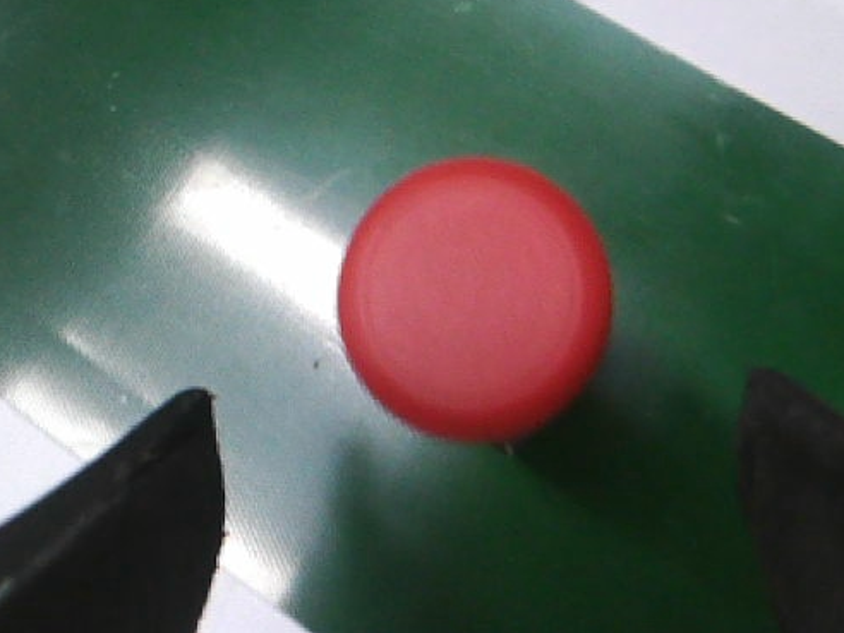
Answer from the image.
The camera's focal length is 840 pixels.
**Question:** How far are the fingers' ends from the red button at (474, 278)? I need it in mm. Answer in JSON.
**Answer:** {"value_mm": 24}

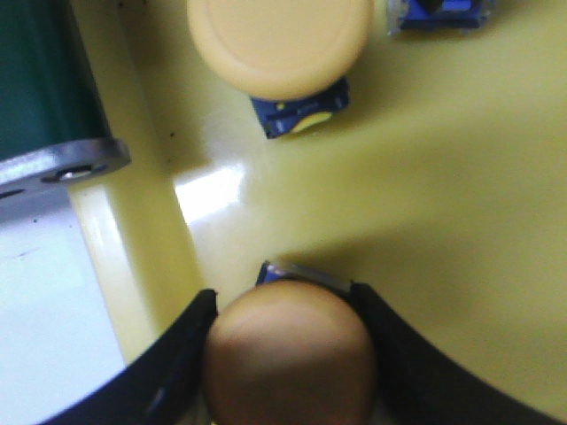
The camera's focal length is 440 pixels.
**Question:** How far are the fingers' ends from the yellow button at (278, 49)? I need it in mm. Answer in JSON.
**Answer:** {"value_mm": 69}

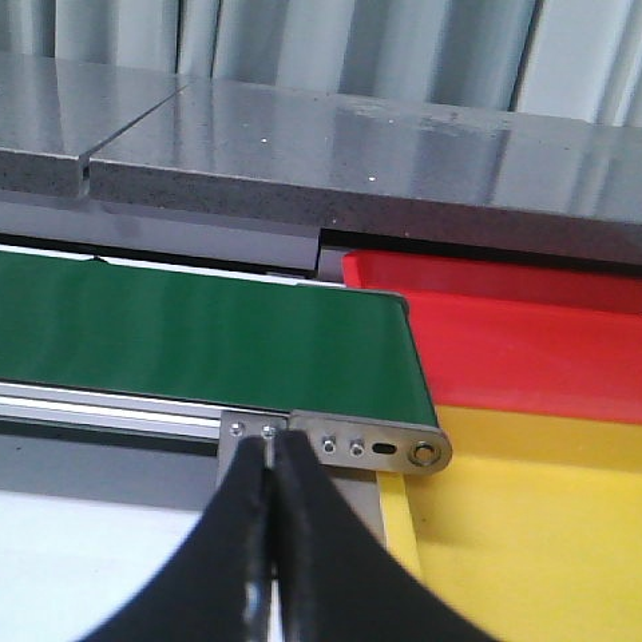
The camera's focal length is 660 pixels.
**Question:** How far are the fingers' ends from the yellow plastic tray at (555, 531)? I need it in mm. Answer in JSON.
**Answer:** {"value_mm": 302}

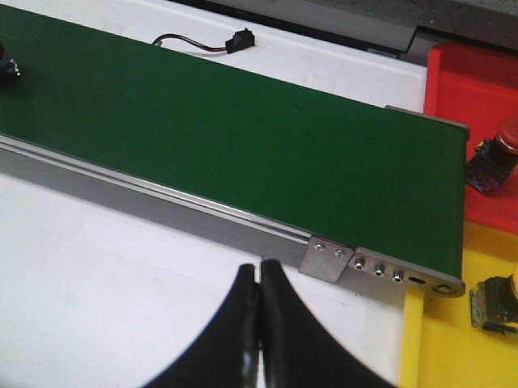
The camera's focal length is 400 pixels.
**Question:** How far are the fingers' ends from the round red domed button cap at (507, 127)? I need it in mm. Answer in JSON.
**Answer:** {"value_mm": 337}

